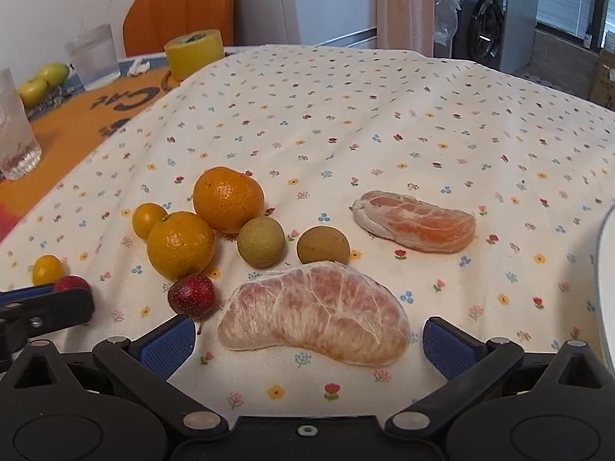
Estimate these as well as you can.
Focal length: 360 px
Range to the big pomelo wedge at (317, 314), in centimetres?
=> 16.0cm.
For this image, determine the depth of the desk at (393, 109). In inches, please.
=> 11.5in.
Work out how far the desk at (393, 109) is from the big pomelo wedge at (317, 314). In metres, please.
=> 0.209m.
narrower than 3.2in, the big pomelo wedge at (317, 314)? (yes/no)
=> Yes.
